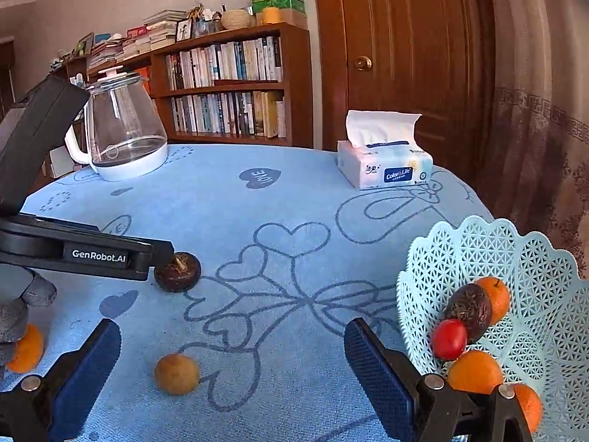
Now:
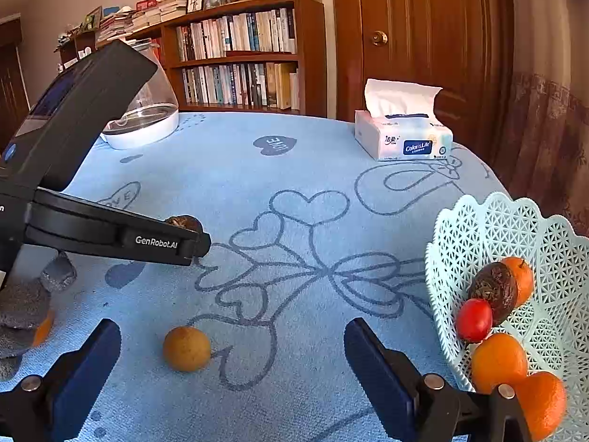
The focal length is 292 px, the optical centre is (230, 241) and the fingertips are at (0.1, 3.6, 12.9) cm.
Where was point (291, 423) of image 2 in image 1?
[275, 440]
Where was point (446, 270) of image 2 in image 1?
[421, 294]
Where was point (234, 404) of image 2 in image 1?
[221, 423]
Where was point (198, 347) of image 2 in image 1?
[187, 372]
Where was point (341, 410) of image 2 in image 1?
[321, 427]
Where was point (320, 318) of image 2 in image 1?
[301, 343]
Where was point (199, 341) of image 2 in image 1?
[188, 367]
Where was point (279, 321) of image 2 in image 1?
[262, 348]
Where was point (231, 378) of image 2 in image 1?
[218, 400]
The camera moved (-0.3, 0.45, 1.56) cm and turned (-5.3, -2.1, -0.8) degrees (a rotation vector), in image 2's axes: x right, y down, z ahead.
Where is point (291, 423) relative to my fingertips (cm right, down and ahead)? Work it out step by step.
In image 1: (275, 440)
Lens distortion: too large to triangulate
Estimated depth ≈ 12.6 cm
Right of the camera ≈ 3.2 cm
Down from the camera ≈ 9.3 cm
Offset = (right, down, depth) - fingertips = (3.2, 9.3, 12.6) - (0.1, 3.6, 12.9) = (3.1, 5.7, -0.3) cm
Would closing now pinch that exact spot? no
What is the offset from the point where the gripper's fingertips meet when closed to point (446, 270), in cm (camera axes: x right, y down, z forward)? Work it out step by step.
In image 1: (421, 294)
Lens distortion: too large to triangulate
Estimated depth ≈ 15.5 cm
Right of the camera ≈ 14.5 cm
Down from the camera ≈ 1.9 cm
Offset = (right, down, depth) - fingertips = (14.5, 1.9, 15.5) - (0.1, 3.6, 12.9) = (14.4, -1.7, 2.6) cm
Would closing now pinch that exact spot? no
